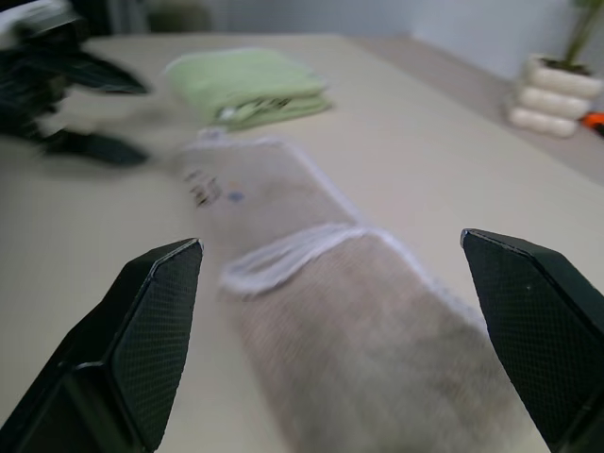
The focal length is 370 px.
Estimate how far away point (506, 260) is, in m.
0.081
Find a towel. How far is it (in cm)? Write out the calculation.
Position in the image: (243, 89)
Edges: (178, 94), (323, 81)
Size in the image = √((323 - 178)² + (94 - 81)²) = 146 px
Physical size ≈ 16.9 cm
Depth = focal length · physical size / size in the image = 370 · 16.9 / 146 = 42.8 cm
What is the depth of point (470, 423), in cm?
18.9
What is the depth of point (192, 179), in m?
0.324
